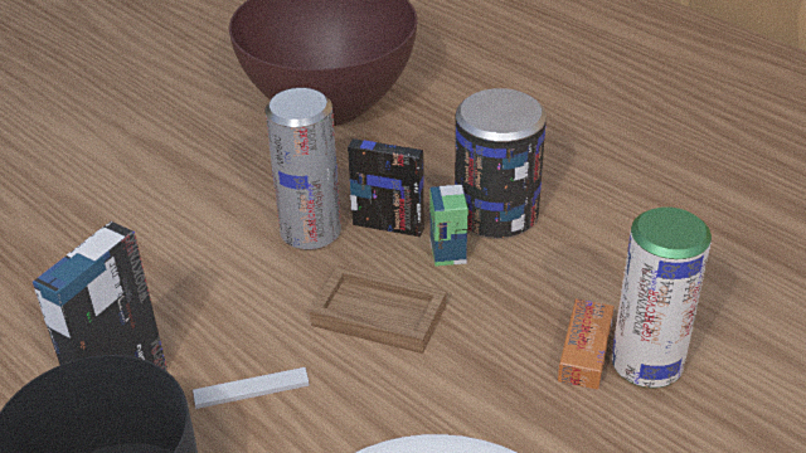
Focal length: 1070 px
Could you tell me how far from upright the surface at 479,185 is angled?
0°.
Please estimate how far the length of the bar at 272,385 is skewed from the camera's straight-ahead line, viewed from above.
77°.
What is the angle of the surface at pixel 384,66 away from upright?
8°.
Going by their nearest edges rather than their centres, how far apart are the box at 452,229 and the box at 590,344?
104 millimetres.
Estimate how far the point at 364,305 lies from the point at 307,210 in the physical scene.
94 millimetres.
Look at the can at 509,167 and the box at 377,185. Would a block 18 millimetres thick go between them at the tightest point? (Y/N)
Y.
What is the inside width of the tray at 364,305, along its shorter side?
41 millimetres.
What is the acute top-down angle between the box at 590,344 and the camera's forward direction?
17°.
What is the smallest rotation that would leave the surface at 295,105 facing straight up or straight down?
0°.
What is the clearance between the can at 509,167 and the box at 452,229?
9 millimetres.
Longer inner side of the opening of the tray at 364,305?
78 millimetres.
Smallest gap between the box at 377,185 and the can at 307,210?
11 millimetres.
